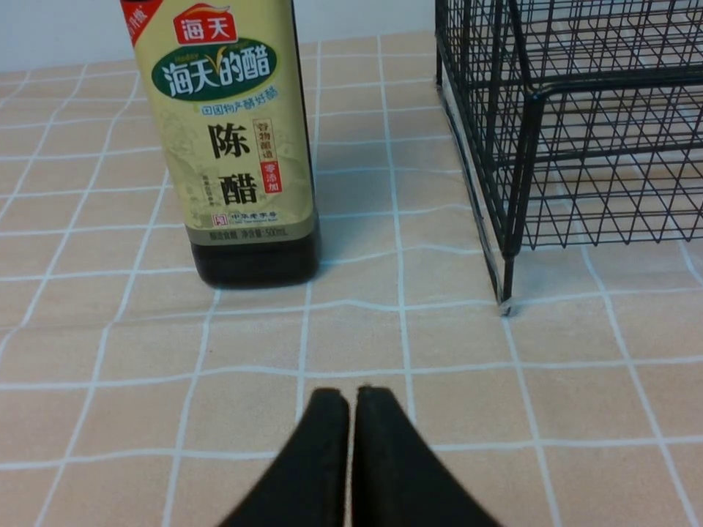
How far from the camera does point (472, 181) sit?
1.323 feet

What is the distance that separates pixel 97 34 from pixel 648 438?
1.709 ft

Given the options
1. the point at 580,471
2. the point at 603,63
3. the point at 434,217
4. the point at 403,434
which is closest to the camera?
the point at 403,434

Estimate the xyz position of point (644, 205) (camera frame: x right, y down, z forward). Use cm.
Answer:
(16.3, -3.3, 37.6)

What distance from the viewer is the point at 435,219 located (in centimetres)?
38.1

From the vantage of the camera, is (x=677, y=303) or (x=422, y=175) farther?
(x=422, y=175)

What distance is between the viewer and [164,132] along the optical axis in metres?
0.285

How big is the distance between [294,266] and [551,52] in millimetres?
309

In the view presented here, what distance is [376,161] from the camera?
42.9cm

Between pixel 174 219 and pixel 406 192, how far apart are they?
0.141 metres

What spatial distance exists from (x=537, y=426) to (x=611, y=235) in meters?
0.135

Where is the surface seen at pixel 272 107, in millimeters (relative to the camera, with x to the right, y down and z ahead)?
(-33, -66, 278)

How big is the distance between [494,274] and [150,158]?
0.836ft

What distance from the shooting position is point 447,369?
0.296 m

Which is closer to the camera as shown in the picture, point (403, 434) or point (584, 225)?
point (403, 434)

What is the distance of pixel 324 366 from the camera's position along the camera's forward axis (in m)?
0.302

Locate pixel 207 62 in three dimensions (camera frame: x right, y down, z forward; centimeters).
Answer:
(-5.7, -8.0, 26.3)

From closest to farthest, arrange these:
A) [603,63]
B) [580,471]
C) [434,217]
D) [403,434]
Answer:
[403,434]
[580,471]
[434,217]
[603,63]

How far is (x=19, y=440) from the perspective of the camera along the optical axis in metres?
0.279

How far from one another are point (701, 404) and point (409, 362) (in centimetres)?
12.1

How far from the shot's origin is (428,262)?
13.87 inches

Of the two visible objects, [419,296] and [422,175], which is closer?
[419,296]

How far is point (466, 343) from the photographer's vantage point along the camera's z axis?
0.308 meters
